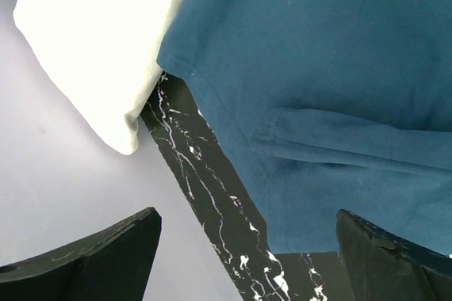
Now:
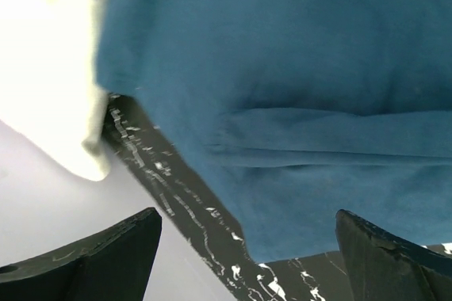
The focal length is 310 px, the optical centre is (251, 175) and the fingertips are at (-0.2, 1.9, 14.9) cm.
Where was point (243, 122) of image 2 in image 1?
[294, 118]
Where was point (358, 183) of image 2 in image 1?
[386, 188]
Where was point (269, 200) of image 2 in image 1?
[299, 194]
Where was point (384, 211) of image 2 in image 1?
[406, 218]
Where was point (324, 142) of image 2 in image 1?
[367, 146]
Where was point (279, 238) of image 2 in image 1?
[301, 231]
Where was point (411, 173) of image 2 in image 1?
[438, 184]
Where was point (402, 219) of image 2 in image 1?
[420, 227]
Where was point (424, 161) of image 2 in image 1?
out of view
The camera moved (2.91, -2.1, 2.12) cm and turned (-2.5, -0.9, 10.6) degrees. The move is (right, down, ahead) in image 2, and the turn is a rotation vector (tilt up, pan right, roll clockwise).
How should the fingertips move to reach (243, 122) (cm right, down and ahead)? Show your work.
In image 1: (294, 118)
Lens distortion: small
With the camera's turn undone = (294, 118) rotated by (2.5, 0.9, -10.6) degrees = (287, 96)
Disparity in x = 287 - 243 = 44 px
Pixels from centre = 287 - 251 = 36 px
Depth = (focal length * move right - pixels from centre * move ahead) / disparity = (310 * 2.91 - 36 * 2.12) / 44 = (902.1 - 76.32) / 44 = 825.78 / 44 = 18.8 cm
Right of the camera = (x - centre x) * depth / focal length = (243 - 251) * 18.8 / 310 = -0.5 cm
Down from the camera = (y - centre y) * depth / focal length = (122 - 175) * 18.8 / 310 = -3.2 cm
Offset = (right, down, depth) - fingertips = (-0.5, -3.2, 18.8) - (-0.2, 1.9, 14.9) = (-0.3, -5.1, 3.9) cm
Would closing now pinch that exact spot? no
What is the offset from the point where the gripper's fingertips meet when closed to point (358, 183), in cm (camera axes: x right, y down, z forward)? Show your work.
In image 1: (386, 188)
Lens distortion: small
With the camera's turn undone = (386, 188) rotated by (2.5, 0.9, -10.6) degrees = (391, 149)
Disparity in y = 149 - 183 = -34 px
Pixels from centre = 149 - 175 = -26 px
Depth = (focal length * move down - pixels from centre * move ahead) / disparity = (310 * (-2.1) - (-26) * 2.12) / (-34) = (-651 - (-55.12)) / (-34) = -595.88 / (-34) = 17.5 cm
Right of the camera = (x - centre x) * depth / focal length = (358 - 251) * 17.5 / 310 = 6.0 cm
Down from the camera = (y - centre y) * depth / focal length = (183 - 175) * 17.5 / 310 = 0.5 cm
Offset = (right, down, depth) - fingertips = (6.0, 0.5, 17.5) - (-0.2, 1.9, 14.9) = (6.2, -1.4, 2.6) cm
Would closing now pinch that exact spot? no
